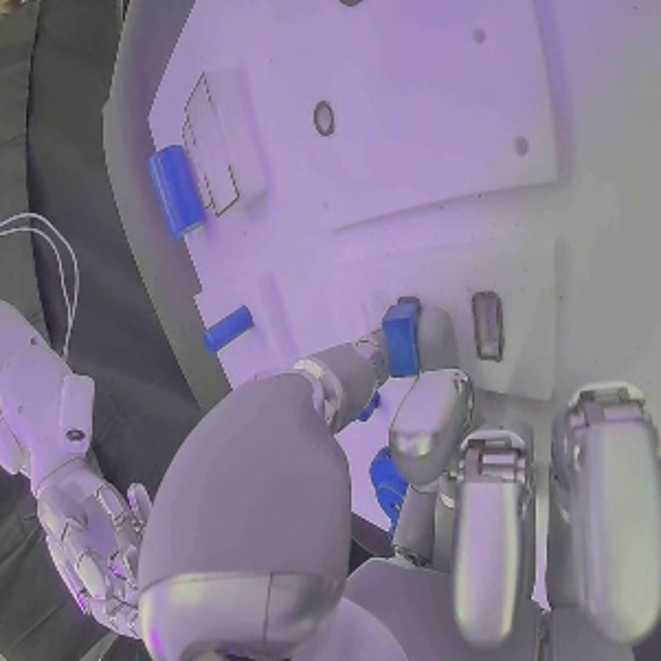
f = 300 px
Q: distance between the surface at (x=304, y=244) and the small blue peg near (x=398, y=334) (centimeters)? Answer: 8.5
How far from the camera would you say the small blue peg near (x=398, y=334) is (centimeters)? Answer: 12.0
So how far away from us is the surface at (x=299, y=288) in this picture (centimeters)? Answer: 19.8
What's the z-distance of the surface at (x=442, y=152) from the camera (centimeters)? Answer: 9.6
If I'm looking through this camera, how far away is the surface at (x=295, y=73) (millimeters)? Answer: 130
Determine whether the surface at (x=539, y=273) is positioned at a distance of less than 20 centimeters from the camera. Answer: yes
